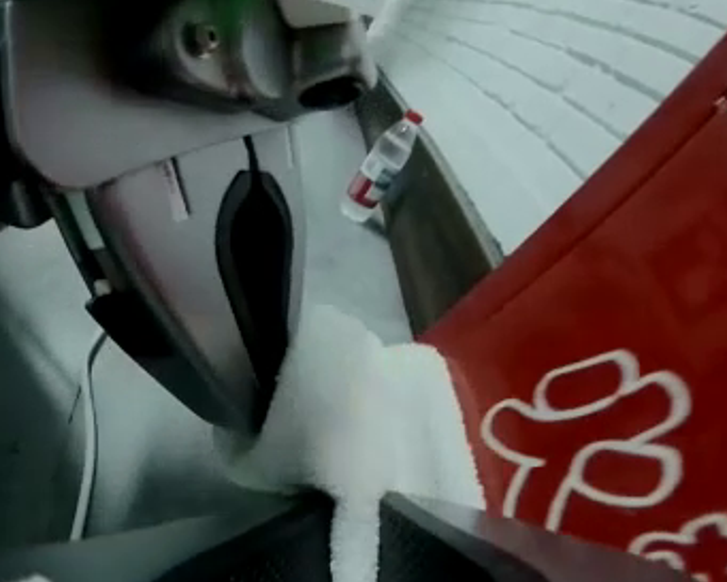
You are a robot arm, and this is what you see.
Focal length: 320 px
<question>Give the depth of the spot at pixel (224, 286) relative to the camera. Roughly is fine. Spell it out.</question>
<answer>Eight centimetres</answer>
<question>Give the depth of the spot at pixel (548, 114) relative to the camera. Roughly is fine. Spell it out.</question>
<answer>Forty-two centimetres</answer>
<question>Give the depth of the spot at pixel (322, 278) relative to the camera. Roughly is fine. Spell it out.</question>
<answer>Fifty-one centimetres</answer>
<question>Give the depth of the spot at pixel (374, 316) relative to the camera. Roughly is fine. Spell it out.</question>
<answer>Forty-nine centimetres</answer>
